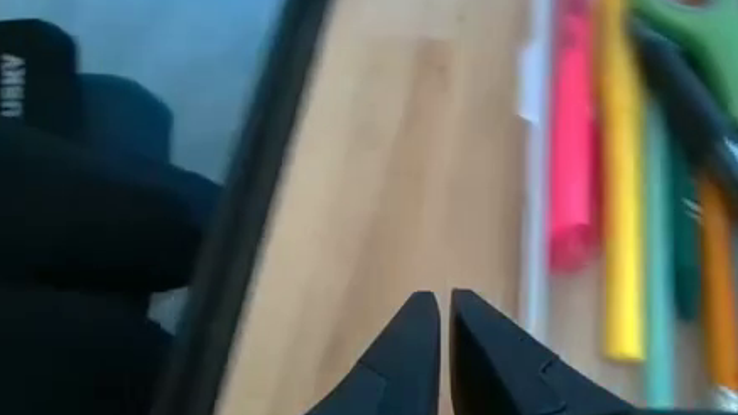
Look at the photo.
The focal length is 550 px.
The camera sees the surface at (642, 334) at a depth of 15 cm.
The surface at (390, 375) is at a depth of 7 cm.
The surface at (642, 395) appears at a camera distance of 15 cm.
The distance separating the surface at (591, 269) and the surface at (642, 334) is roughly 2 cm.
The surface at (591, 269) appears at a camera distance of 16 cm.
The surface at (265, 265) sits 18 cm from the camera.
